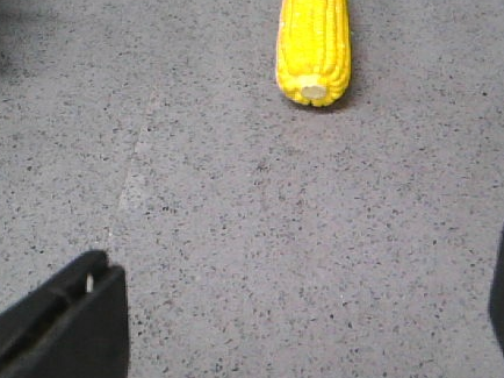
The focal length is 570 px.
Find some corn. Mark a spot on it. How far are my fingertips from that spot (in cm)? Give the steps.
Where the fingertips would meet: pixel (309, 286), depth ≈ 11.7 cm
Corn: pixel (312, 61), depth ≈ 37.2 cm
Forward = object depth - fingertip depth = 37.2 - 11.7 = 25.5 cm
Right of the fingertips ≈ 0.9 cm
Down from the fingertips ≈ -7.6 cm
Distance = sqrt(forward^2 + right^2 + down^2) = sqrt(25.5^2 + 0.9^2 + (-7.6)^2) = 26.6 cm
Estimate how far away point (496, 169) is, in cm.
36.4
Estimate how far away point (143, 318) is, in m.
0.297
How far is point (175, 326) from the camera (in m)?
0.295
